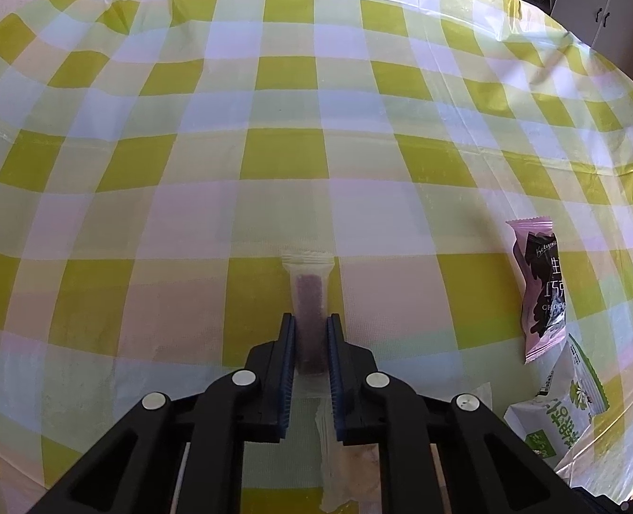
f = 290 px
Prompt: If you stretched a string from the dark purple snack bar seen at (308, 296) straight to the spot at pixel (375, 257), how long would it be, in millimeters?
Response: distance from the dark purple snack bar seen at (308, 296) to the spot at pixel (375, 257) is roughly 44 millimeters

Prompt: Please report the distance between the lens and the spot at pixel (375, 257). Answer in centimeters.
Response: In this image, the depth of the spot at pixel (375, 257) is roughly 15.3 centimeters.

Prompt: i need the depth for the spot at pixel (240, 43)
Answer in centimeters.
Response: From the lens, the spot at pixel (240, 43) is about 23.3 centimeters away.

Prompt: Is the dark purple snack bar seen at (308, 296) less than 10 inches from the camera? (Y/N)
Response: Y.

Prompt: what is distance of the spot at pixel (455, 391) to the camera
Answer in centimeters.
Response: The distance between the lens and the spot at pixel (455, 391) is 11.8 centimeters.

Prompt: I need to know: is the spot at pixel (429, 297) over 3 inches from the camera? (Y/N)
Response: Y.

